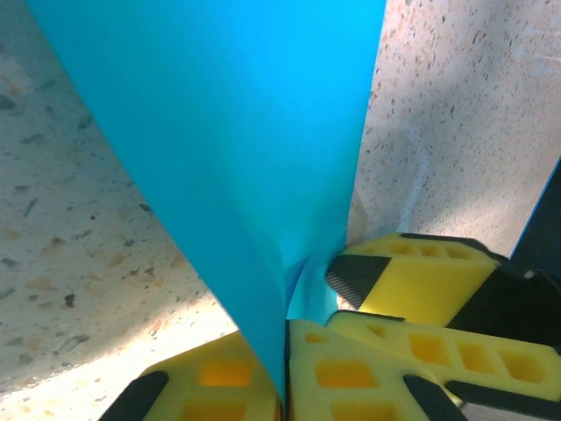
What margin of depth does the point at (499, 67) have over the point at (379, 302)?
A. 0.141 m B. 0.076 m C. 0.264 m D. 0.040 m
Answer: D
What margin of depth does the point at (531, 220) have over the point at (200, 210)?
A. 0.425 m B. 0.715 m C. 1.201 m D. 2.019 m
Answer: A
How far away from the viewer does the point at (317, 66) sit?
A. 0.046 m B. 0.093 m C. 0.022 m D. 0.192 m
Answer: B
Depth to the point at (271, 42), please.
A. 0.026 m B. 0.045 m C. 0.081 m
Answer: C
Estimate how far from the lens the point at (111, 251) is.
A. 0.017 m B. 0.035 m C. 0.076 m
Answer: C
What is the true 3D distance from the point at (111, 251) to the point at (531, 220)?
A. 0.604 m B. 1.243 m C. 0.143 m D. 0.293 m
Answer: A
